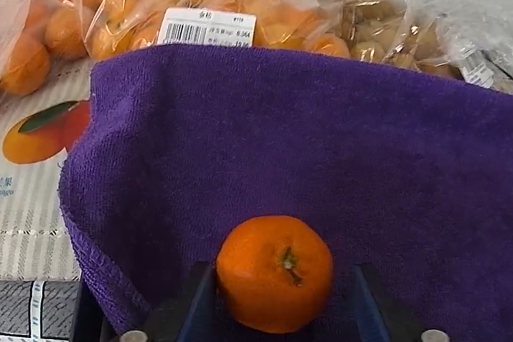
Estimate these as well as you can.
Prompt: Is the orange mandarin at (274, 271) small enough across to fit a 65 mm opening?
Response: Yes.

Prompt: Find the distance between the purple towel at (347, 154) and the camera.
Response: Roughly 180 mm from the viewpoint.

Prompt: how far away is the orange mandarin at (274, 271) from the purple towel at (347, 154)
Response: Around 92 mm.

